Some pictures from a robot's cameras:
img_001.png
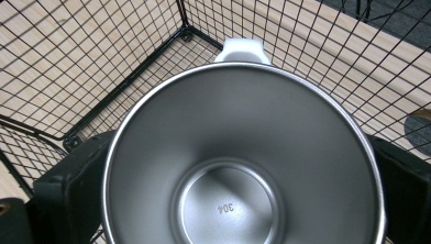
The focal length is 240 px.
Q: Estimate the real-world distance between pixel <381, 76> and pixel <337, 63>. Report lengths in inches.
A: 1.8 in
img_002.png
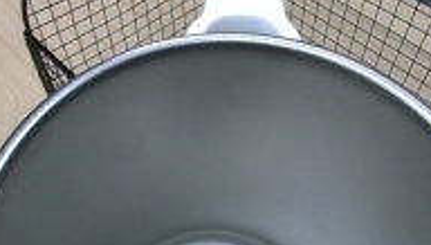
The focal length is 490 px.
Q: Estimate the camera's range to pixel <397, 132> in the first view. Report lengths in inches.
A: 9.2 in
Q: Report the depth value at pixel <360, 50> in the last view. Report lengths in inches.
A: 17.5 in
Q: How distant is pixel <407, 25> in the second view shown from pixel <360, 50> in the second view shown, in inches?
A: 2.0 in
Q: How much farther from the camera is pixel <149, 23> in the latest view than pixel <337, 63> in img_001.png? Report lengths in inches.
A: 7.9 in
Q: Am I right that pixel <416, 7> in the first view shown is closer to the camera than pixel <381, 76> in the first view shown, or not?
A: no
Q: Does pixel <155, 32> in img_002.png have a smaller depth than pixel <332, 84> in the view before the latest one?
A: no
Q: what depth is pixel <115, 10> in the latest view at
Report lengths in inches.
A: 19.0 in
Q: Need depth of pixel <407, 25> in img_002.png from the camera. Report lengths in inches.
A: 18.0 in
